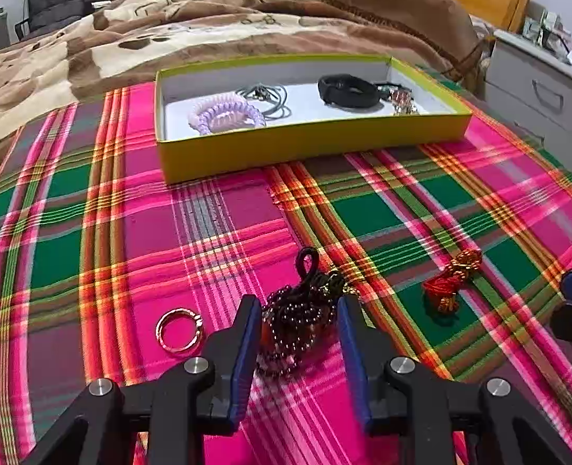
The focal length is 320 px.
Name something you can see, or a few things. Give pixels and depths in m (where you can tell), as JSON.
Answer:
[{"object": "red-and-gold knotted cord", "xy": [450, 281]}, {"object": "yellow-green box", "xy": [306, 147], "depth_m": 0.227}, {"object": "dark beaded bracelet", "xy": [292, 325]}, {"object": "brown blanket", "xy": [201, 21], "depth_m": 0.795}, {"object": "black band", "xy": [348, 92]}, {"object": "purple coil band", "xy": [221, 112]}]

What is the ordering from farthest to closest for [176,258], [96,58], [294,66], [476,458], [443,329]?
[96,58] → [294,66] → [176,258] → [443,329] → [476,458]

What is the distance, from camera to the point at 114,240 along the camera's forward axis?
0.575 ft

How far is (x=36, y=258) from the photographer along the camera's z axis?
0.159 metres

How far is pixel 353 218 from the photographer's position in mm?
198

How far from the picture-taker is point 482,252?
0.183 meters

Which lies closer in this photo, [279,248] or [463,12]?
[279,248]

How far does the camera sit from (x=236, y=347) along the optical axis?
88 millimetres

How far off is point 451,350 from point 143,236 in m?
0.181

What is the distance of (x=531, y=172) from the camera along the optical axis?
0.256 metres

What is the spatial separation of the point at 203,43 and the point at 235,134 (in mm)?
537

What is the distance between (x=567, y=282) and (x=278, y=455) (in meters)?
0.173

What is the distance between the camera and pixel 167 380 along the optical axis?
71mm

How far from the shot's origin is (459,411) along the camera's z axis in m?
0.062

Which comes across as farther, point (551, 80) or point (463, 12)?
point (463, 12)

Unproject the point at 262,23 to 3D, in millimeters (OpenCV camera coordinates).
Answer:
(-76, -605, 798)

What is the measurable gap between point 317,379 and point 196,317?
6.2cm

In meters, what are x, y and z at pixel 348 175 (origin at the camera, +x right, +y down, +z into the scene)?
(0.045, -0.041, 0.228)
